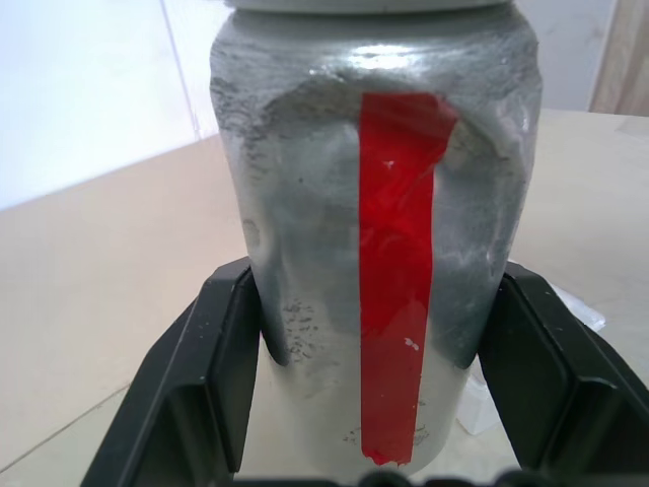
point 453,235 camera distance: 0.061 m.
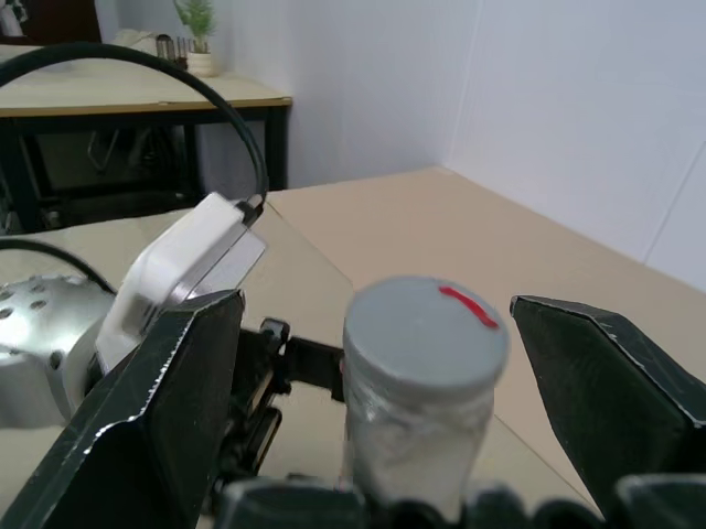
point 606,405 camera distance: 0.070 m.
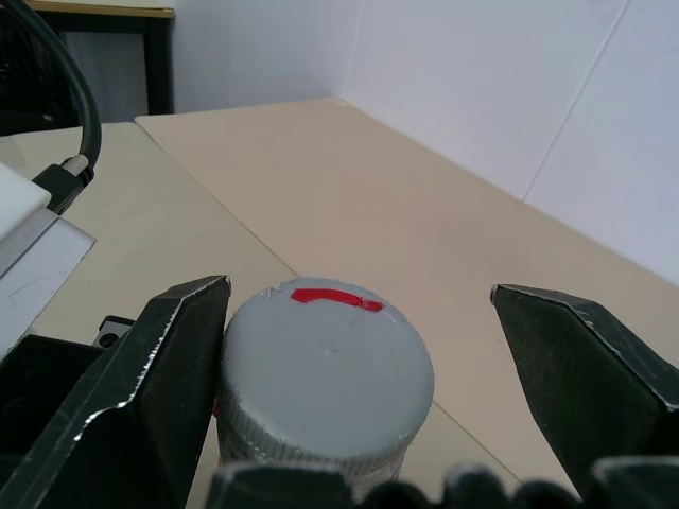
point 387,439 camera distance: 0.072 m.
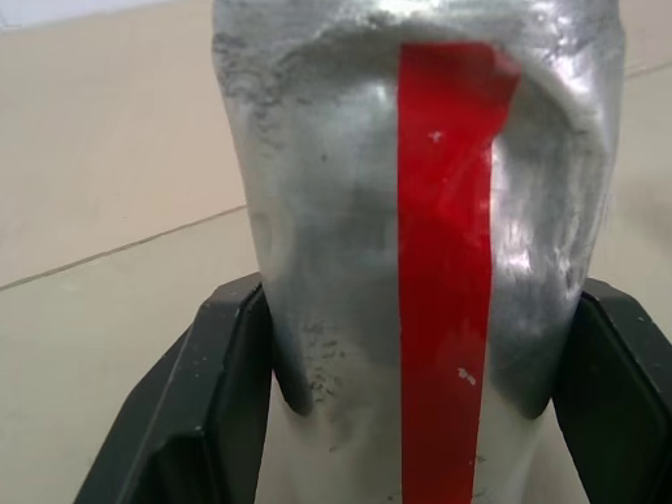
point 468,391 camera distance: 0.070 m.
